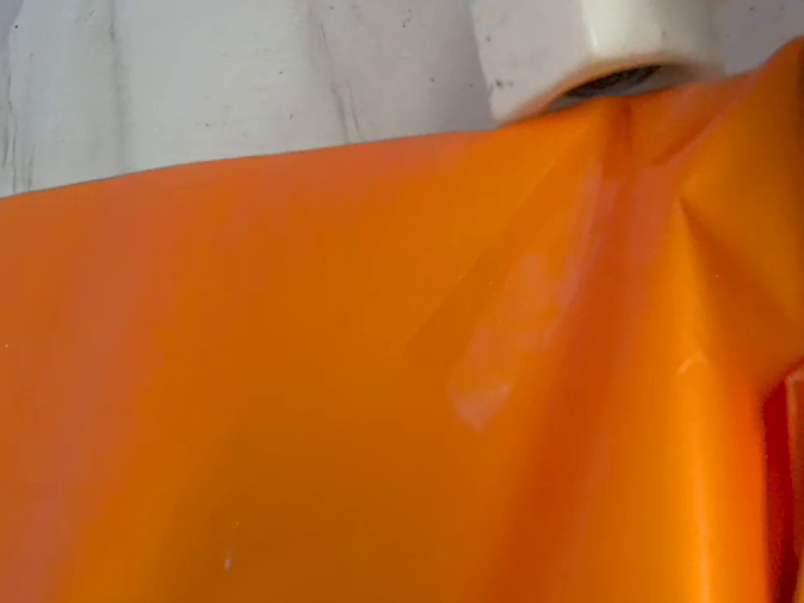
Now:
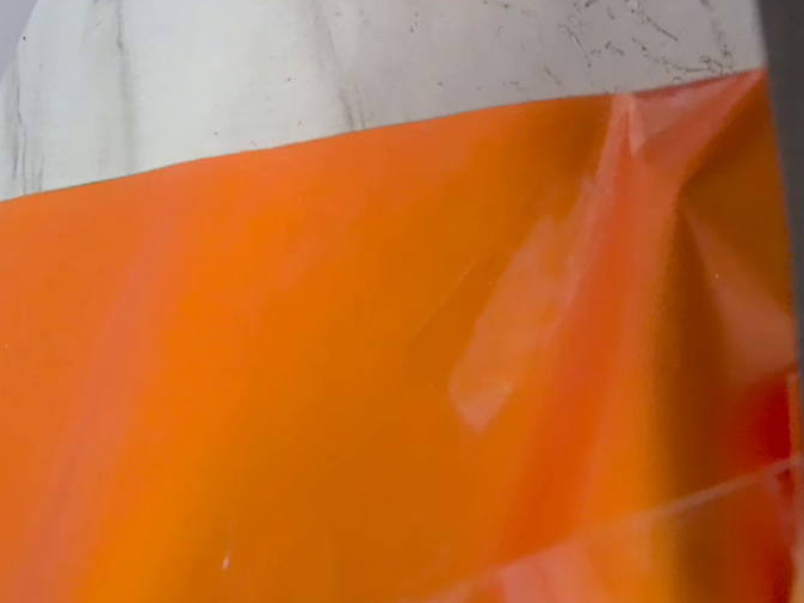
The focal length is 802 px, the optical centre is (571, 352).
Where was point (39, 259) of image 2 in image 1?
[28, 247]
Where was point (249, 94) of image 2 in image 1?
[241, 87]
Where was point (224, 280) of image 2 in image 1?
[212, 269]
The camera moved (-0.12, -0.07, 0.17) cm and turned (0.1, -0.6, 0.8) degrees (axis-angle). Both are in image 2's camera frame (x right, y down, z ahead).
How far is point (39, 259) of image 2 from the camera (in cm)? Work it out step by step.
Same point in image 1: (28, 247)
Lens distortion: small
Corrected for the turn = (28, 247) rotated by (-0.1, 0.6, -0.8) degrees = (39, 257)
Shift in y = 257 − 259 = -2 px, too small to triangulate
Depth ≈ 15.9 cm
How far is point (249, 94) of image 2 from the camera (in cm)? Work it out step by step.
Same point in image 1: (241, 87)
Lens distortion: small, but non-square pixels can throw off triangulation
Depth ≈ 29.2 cm
